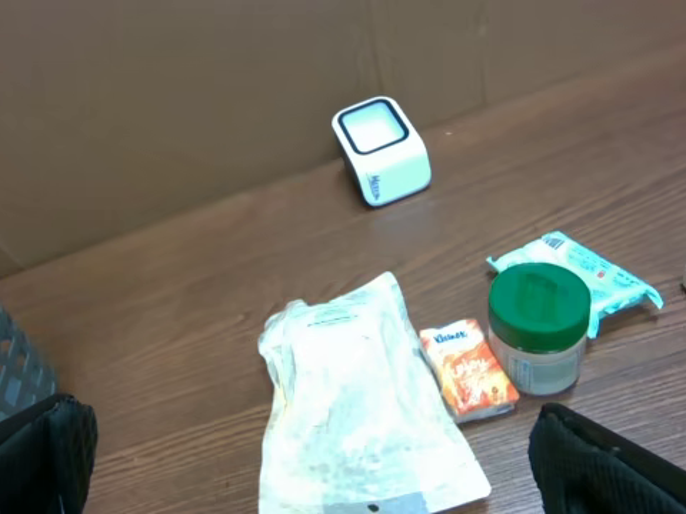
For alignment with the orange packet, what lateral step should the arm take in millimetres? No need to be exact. 129 mm right
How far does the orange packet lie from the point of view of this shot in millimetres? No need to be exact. 346 mm
